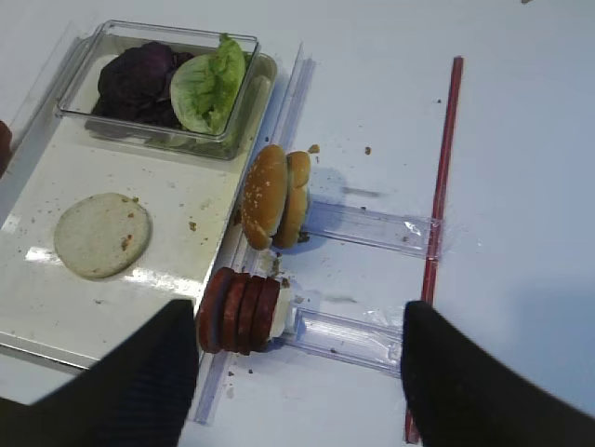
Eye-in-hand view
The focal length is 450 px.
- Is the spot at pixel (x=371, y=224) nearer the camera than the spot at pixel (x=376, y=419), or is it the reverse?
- the spot at pixel (x=376, y=419)
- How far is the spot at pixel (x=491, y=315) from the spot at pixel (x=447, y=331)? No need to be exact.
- It's about 13 inches.
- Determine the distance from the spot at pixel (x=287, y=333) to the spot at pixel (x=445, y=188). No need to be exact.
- Roughly 8 inches.
